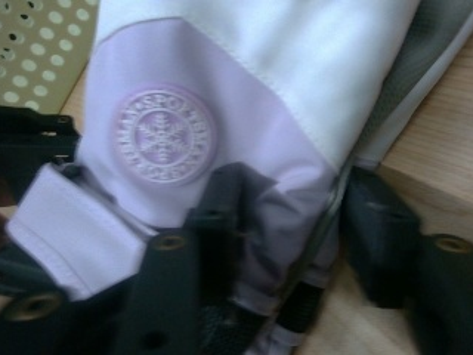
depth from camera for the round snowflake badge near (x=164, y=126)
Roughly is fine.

roughly 9 cm

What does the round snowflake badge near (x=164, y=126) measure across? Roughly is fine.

roughly 3 cm

